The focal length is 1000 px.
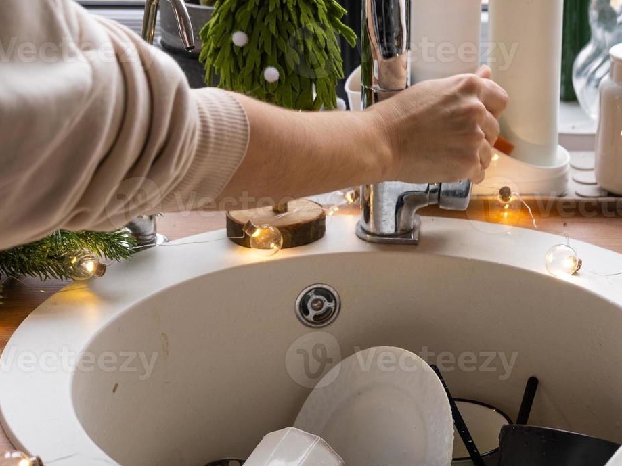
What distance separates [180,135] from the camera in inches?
23.5

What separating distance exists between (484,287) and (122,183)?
1.39 feet

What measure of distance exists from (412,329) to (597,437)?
8.0 inches

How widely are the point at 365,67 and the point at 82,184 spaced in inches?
15.9

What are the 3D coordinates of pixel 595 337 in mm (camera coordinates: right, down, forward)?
(245, 90, 854)

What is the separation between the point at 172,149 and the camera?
23.5 inches

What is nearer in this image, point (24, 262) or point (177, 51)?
point (24, 262)

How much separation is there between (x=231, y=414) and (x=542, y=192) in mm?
384

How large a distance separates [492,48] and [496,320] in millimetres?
282

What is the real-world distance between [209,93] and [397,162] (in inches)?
8.6

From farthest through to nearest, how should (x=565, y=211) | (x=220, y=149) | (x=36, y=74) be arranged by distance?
1. (x=565, y=211)
2. (x=220, y=149)
3. (x=36, y=74)

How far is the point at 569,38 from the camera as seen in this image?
1.26 m

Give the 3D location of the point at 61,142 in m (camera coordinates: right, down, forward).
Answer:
(-0.13, -0.05, 0.54)

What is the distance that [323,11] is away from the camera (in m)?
0.91

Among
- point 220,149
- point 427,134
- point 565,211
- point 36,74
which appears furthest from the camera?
point 565,211

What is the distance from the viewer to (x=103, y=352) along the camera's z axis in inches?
32.2

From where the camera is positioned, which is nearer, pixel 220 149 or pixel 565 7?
pixel 220 149

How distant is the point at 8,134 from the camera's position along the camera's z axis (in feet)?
1.64

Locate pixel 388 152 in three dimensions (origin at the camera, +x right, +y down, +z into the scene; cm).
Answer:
(6, -7, 82)

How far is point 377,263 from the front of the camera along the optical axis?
0.93 metres

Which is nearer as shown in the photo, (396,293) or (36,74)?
(36,74)

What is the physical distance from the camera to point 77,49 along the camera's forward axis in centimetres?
54

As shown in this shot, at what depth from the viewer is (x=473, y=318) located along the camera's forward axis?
36.8 inches
